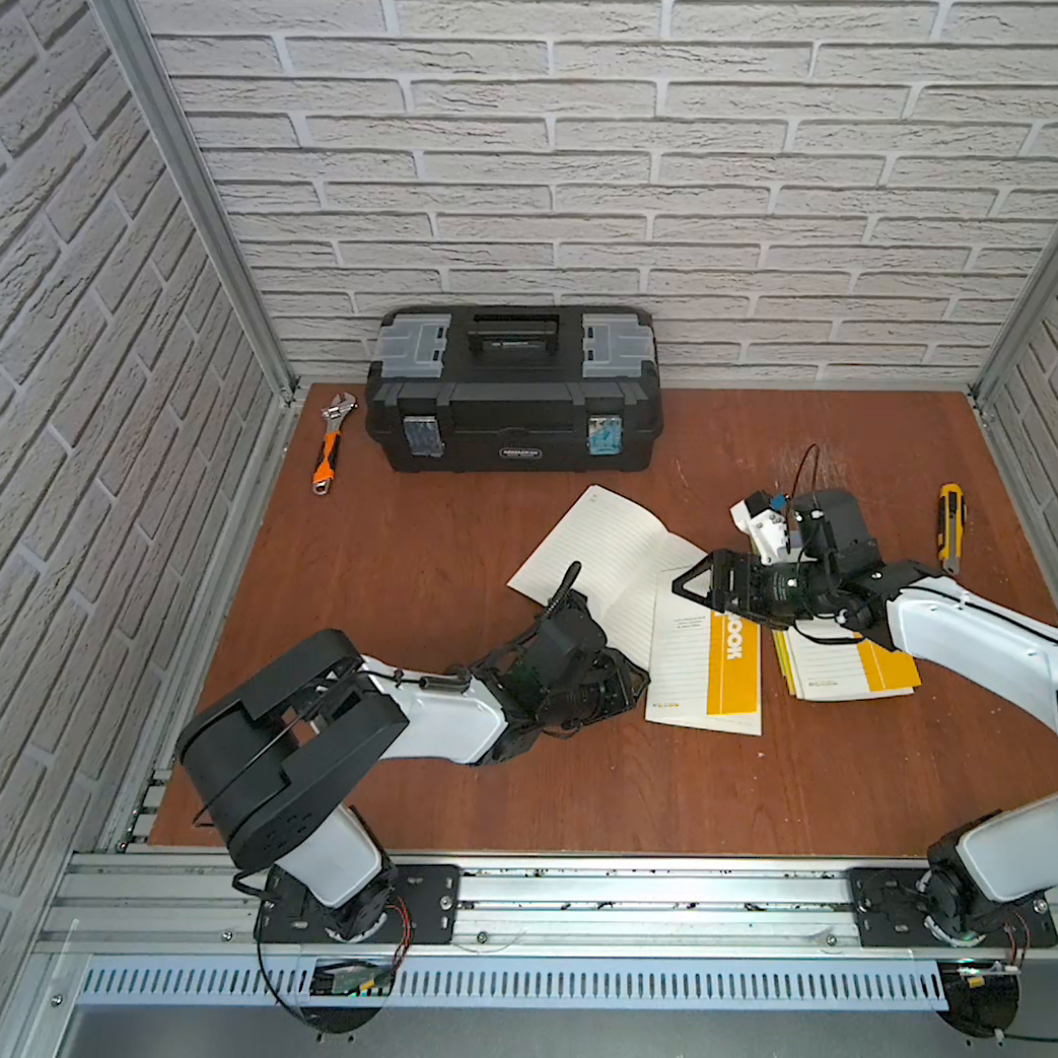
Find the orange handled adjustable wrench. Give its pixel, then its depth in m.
(326, 463), 1.109 m
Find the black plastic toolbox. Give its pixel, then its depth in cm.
(450, 388), 98.0 cm
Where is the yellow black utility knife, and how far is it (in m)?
(951, 497), 1.074 m
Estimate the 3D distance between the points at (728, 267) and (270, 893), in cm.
97.2
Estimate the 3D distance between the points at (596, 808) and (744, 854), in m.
0.17
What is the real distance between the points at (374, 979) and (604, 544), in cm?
53.8
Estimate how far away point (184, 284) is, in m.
0.97
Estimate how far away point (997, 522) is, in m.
1.06
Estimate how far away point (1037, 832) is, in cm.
55.9
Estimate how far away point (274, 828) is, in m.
0.43
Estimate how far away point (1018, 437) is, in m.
1.19
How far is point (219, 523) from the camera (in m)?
1.08
